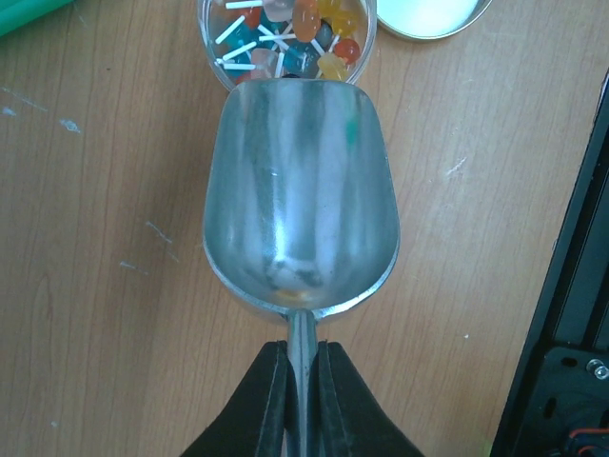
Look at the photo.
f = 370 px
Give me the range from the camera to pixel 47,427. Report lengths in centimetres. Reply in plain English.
Pixel 47,427 sits about 26.0 centimeters away.
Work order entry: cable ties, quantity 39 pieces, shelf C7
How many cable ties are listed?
39 pieces
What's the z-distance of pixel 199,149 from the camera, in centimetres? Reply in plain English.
Around 23.4 centimeters.
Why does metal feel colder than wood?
Metal conducts heat away from your skin faster than wood does.
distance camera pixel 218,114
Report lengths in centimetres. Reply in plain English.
23.1 centimeters from the camera.
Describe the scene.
A shiny metal scoop is held over a wooden surface by a dark gripper. Beyond it is a clear round container of colorful pieces and white sticks, next to a round item with a pale interior. Part of a green object shows at the upper left, and black equipment with a red wire is on the right.
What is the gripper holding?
The gripper is holding a metal scoop by its handle.
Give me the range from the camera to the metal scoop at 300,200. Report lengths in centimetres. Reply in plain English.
About 11.0 centimeters.
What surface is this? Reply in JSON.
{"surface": "wood-grain tabletop", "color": "brown"}
